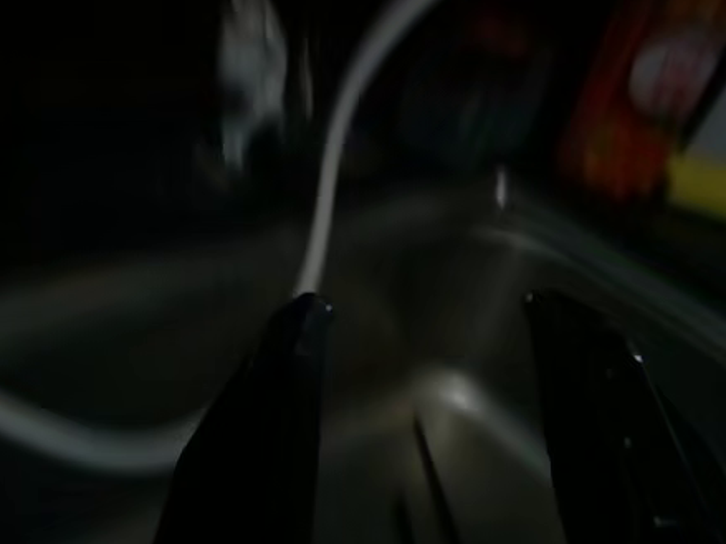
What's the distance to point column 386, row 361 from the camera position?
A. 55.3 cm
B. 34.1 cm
A
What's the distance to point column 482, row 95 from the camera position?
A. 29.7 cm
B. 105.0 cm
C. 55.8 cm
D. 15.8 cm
C
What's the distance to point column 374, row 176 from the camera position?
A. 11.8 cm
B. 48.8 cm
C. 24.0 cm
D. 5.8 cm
B
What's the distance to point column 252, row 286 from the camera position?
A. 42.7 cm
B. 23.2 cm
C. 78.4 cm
A
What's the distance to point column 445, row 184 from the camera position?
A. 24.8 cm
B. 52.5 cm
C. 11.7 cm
B
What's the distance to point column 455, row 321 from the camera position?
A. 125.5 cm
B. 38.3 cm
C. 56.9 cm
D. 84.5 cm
C
